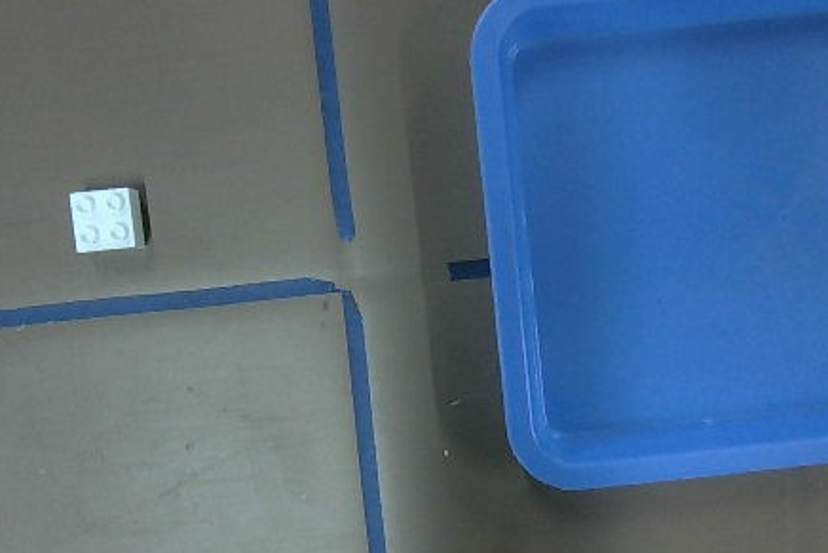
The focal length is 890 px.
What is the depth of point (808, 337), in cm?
49.7
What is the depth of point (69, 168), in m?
0.48
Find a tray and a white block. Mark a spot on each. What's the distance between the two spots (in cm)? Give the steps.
Tray: at (745, 152), depth ~ 47.9 cm
White block: at (107, 215), depth ~ 47.7 cm
Gap in the image plane ~ 34.5 cm
Depth gap = 47.9 - 47.7 = 0.2 cm
Distance = sqrt(gap in the image plane**2 + depth gap**2) = sqrt(34.5**2 + 0.2**2) = 34.5 cm
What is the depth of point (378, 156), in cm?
47.8
